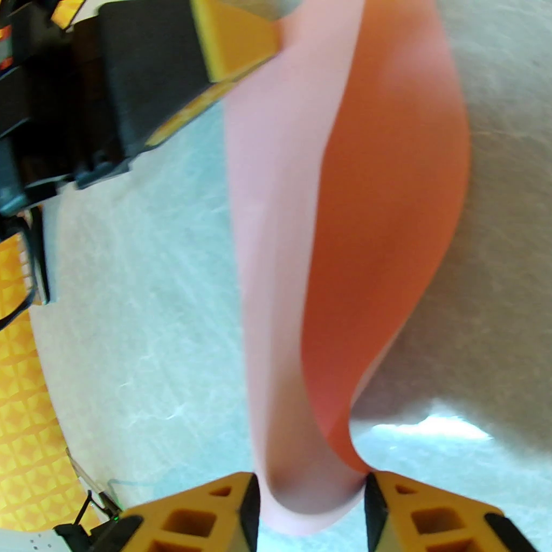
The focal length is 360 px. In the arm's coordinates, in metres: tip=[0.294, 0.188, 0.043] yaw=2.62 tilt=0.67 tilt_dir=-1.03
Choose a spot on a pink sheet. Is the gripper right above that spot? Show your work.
Pink sheet: at (346, 137)
Where the gripper would land: (378, 417)
Gap right in the image ~ -0.011 m
Gap up in the image ~ 0.097 m
Image right, in the arm's axes = (cos(yaw), sin(yaw)) = (cos(2.62), sin(2.62)) = (-0.867, 0.498)
Image up, in the arm's axes = (-sin(yaw), cos(yaw)) = (-0.498, -0.867)
Move = gap right * image right + gap up * image up = -0.011 * (-0.867, 0.498) + 0.097 * (-0.498, -0.867) = (-0.039, -0.090) m
Target = tip + move = (0.294, 0.188) + (-0.039, -0.090) = (0.255, 0.098) m
Length of the move = sqrt((-0.039)**2 + (-0.090)**2) = 0.098 m
Lined up (within 0.02 m)? 0.098 >= 0.02, so no
